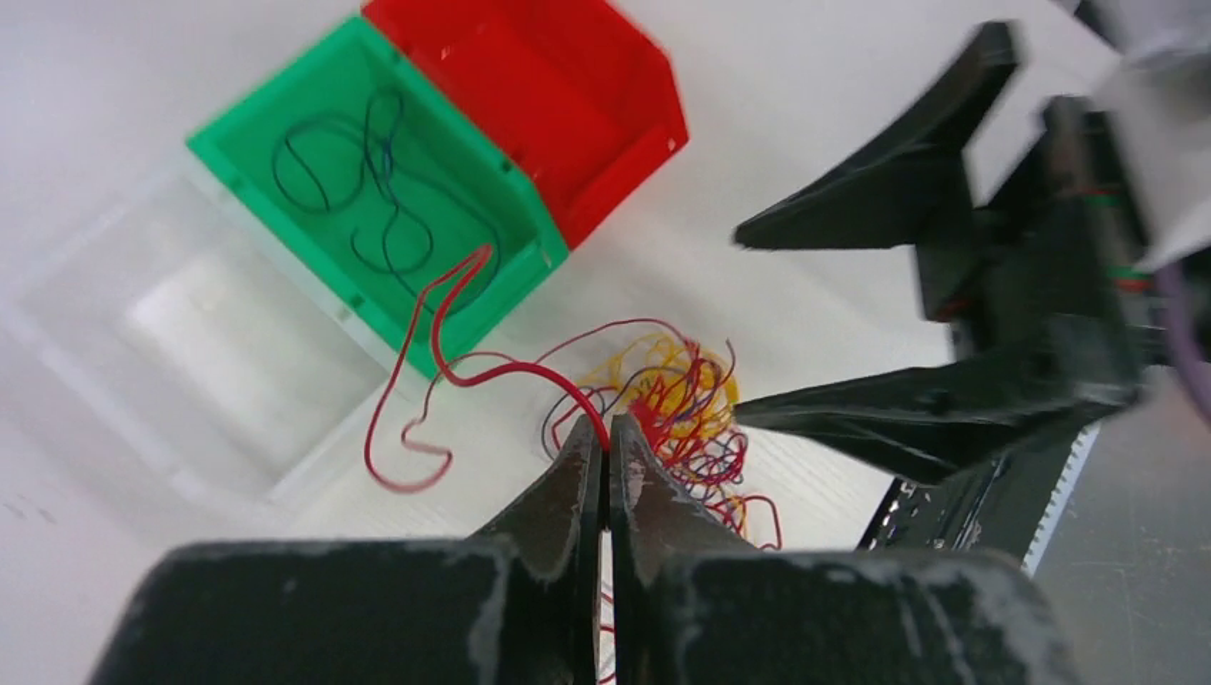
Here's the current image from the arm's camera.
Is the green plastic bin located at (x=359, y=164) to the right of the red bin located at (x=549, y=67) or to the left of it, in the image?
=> left
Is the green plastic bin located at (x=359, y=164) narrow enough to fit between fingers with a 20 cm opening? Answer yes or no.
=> yes
